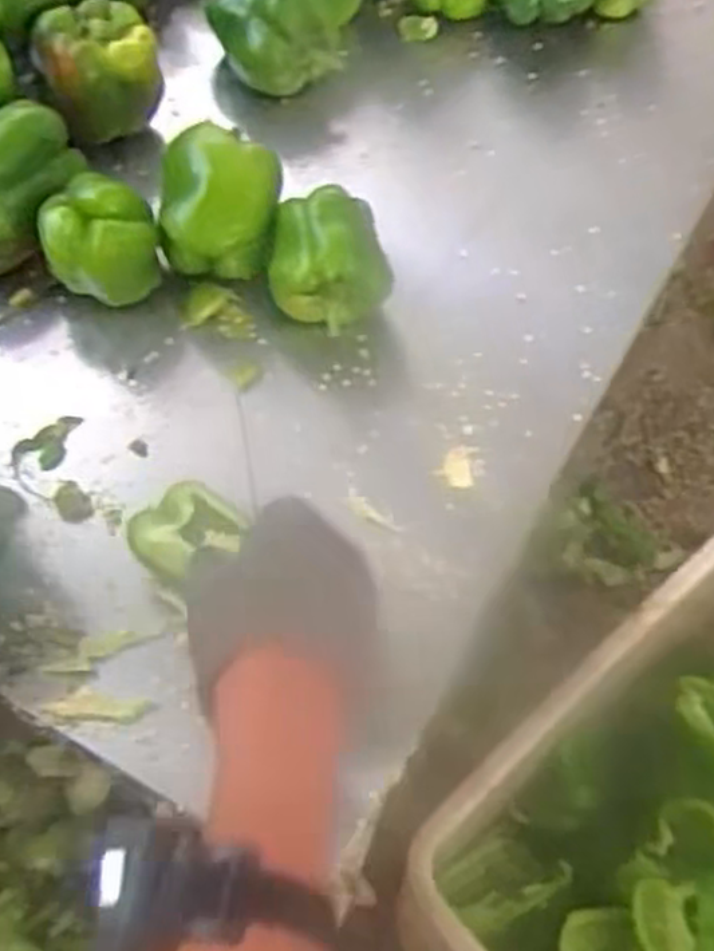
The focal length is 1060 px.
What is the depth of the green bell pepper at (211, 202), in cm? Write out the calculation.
Edge pixels: (219, 125), (219, 282)
Real size ≈ 11.3 cm
Apparent size = 282 - 125 = 157 px
Distance from the camera = focal length · real size / apparent size = 1060 · 11.3 / 157 = 76.3 cm
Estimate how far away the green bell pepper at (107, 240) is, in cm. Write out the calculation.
Edge pixels: (99, 174), (99, 304)
Real size ≈ 9.1 cm
Apparent size = 304 - 174 = 130 px
Distance from the camera = focal length · real size / apparent size = 1060 · 9.1 / 130 = 74.2 cm
